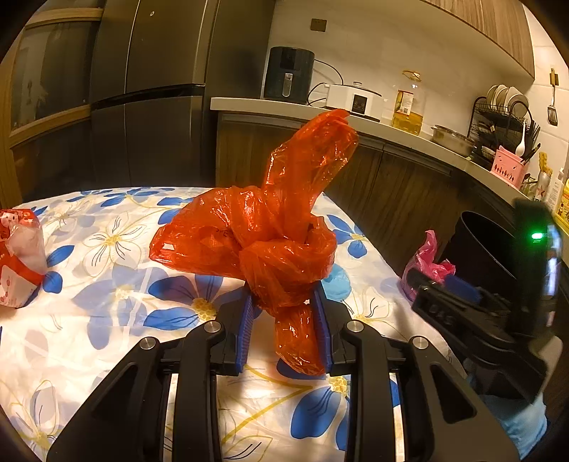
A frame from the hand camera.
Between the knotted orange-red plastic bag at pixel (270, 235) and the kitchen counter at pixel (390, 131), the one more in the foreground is the knotted orange-red plastic bag.
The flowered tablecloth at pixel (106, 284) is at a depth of 0.151 m.
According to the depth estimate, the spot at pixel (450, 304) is 0.101 m from the camera.
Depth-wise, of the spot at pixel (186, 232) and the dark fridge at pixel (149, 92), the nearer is the spot at pixel (186, 232).
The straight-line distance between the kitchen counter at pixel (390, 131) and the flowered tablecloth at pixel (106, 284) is 0.787 m.
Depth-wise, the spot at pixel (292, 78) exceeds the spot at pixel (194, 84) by 0.274 m.
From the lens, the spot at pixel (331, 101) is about 0.840 m away.
